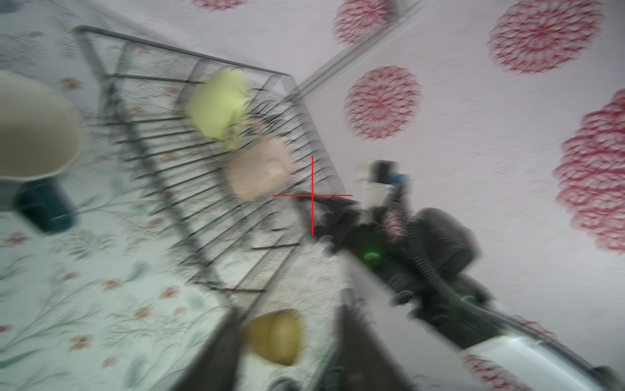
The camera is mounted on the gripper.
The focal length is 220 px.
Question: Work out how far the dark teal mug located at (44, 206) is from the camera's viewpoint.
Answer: approximately 172 millimetres

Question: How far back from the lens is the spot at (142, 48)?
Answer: approximately 399 millimetres

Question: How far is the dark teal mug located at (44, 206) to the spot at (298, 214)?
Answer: approximately 283 millimetres

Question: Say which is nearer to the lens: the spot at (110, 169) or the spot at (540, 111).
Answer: the spot at (110, 169)

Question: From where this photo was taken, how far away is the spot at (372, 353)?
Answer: approximately 64 millimetres

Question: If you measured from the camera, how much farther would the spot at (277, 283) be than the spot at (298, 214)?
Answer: approximately 105 millimetres

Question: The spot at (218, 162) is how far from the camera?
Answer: approximately 452 millimetres

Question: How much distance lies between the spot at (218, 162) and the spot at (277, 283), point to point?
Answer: approximately 270 millimetres

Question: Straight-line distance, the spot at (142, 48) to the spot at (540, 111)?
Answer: approximately 860 millimetres

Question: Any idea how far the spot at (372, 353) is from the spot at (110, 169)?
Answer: approximately 367 millimetres

